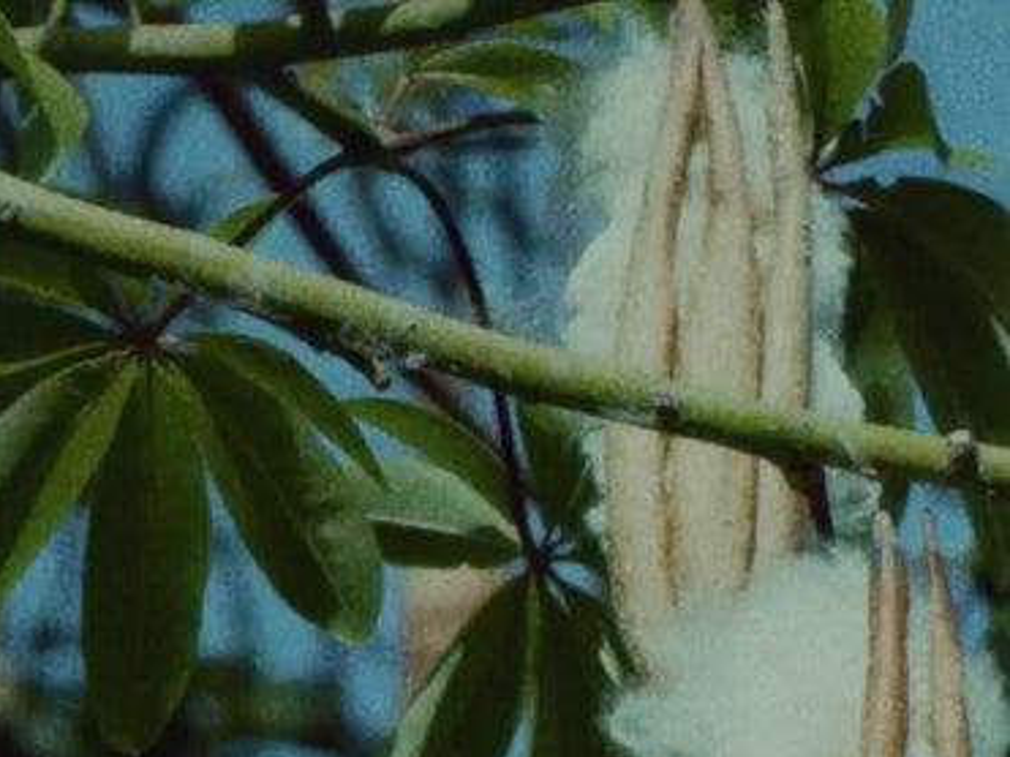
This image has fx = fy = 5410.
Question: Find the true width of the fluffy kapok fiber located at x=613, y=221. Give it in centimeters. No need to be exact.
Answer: 5 centimeters.

